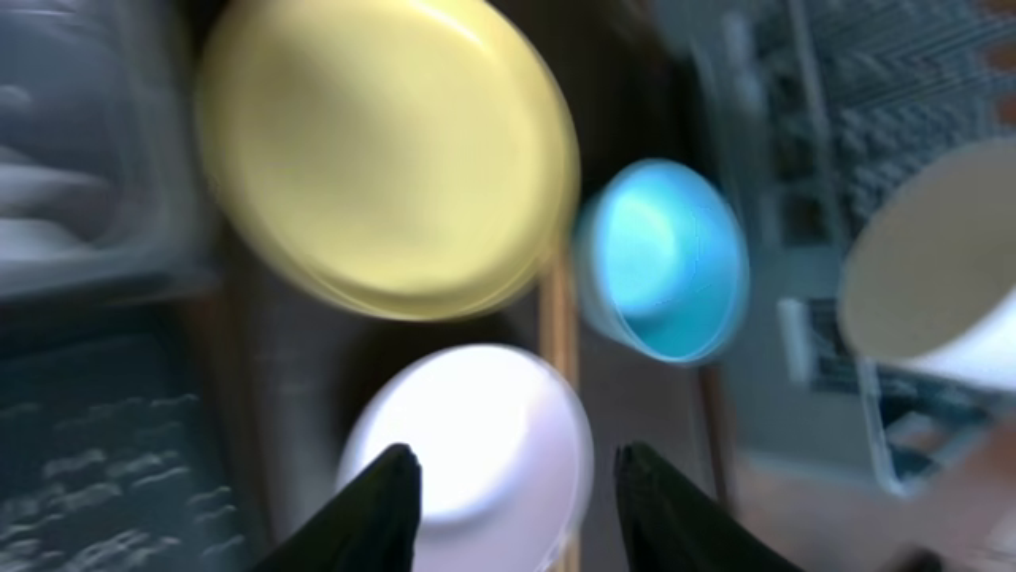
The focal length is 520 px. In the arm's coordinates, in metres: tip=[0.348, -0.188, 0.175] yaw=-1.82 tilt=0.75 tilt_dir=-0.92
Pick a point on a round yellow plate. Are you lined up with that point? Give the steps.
Round yellow plate: pixel (389, 150)
Where the gripper would land if it went straight down: (320, 387)
Gap right in the image ≈ 0.029 m
Gap up in the image ≈ 0.126 m
Image right, in the arm's axes = (cos(yaw), sin(yaw)) = (cos(-1.82), sin(-1.82)) = (-0.247, -0.969)
Image up, in the arm's axes = (-sin(yaw), cos(yaw)) = (0.969, -0.247)
Move = gap right * image right + gap up * image up = 0.029 * (-0.247, -0.969) + 0.126 * (0.969, -0.247) = (0.115, -0.059) m
New position = tip + move = (0.348, -0.188) + (0.115, -0.059) = (0.463, -0.247) m
Length of the move = sqrt(0.115^2 + (-0.059)^2) = 0.129 m
Lined up (within 0.02 m)? 0.129 >= 0.02, so no
